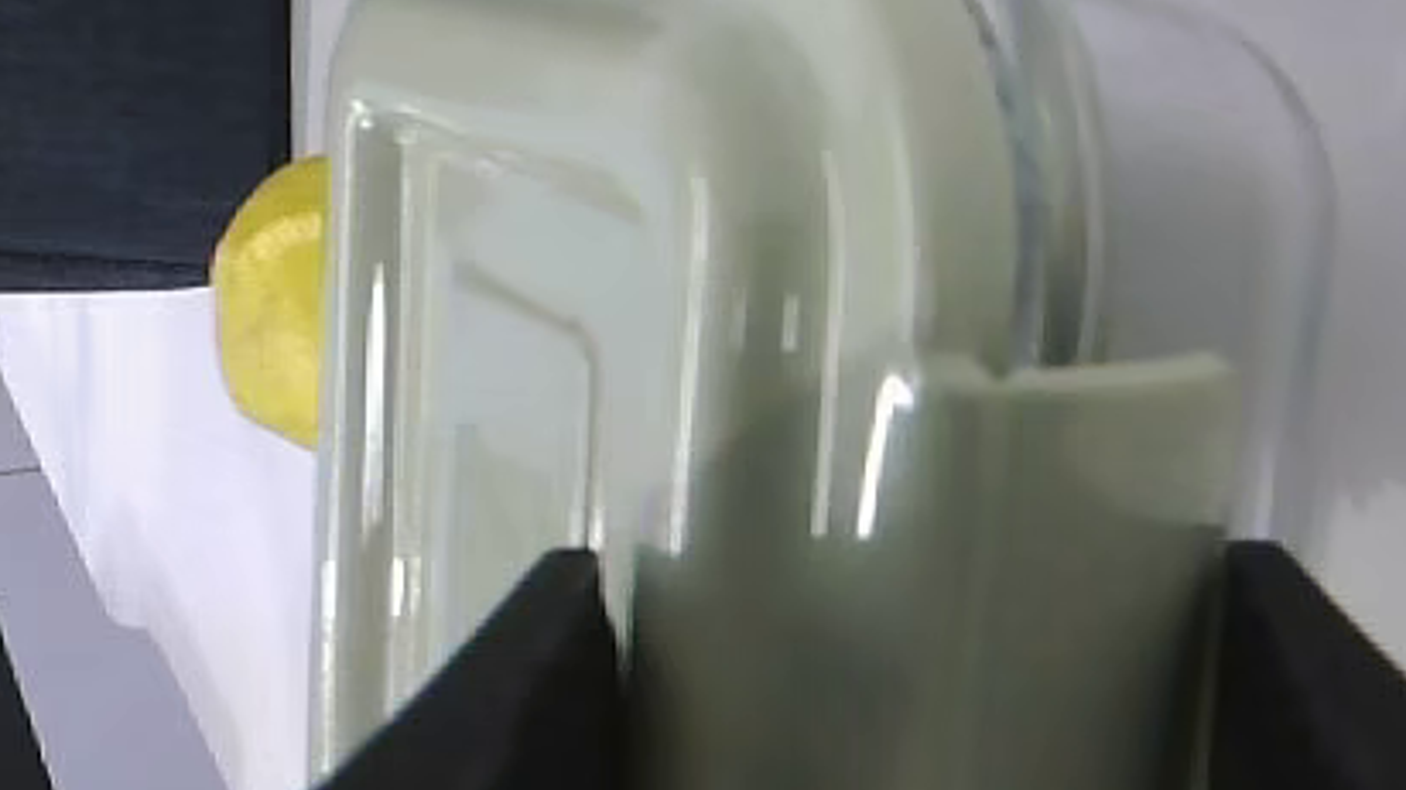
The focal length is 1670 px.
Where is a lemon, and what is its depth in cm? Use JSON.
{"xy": [271, 258], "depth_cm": 23.8}
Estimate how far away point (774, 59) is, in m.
0.10
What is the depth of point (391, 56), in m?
0.14
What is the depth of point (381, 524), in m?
0.16
